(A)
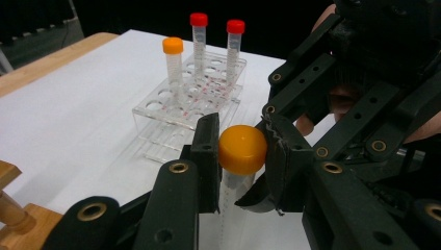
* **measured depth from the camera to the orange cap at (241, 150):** 83 millimetres
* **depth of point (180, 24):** 1033 millimetres
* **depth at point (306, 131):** 158 millimetres
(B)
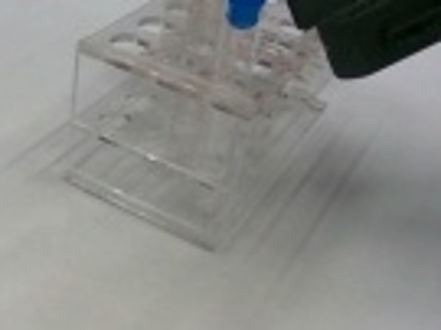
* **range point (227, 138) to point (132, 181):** 55 millimetres
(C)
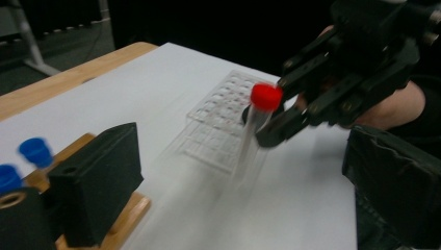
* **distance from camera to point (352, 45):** 188 millimetres
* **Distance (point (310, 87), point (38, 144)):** 225 millimetres
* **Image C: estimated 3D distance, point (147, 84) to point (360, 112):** 394 millimetres
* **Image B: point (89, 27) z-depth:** 458 millimetres
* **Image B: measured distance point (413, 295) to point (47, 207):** 163 millimetres
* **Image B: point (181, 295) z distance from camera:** 284 millimetres
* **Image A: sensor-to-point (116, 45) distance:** 492 millimetres
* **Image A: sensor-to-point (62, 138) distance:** 285 millimetres
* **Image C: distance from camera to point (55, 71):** 1491 millimetres
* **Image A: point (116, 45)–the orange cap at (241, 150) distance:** 507 millimetres
